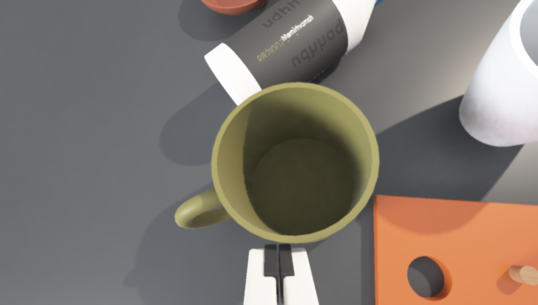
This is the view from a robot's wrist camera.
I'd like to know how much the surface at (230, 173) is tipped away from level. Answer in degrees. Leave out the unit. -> 90
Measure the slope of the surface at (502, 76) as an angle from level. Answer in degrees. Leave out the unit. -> 84
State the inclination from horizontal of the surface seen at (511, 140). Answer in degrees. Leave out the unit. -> 78
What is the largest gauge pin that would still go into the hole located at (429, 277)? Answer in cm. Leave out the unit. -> 2.4
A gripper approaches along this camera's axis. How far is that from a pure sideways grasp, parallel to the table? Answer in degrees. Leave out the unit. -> 68
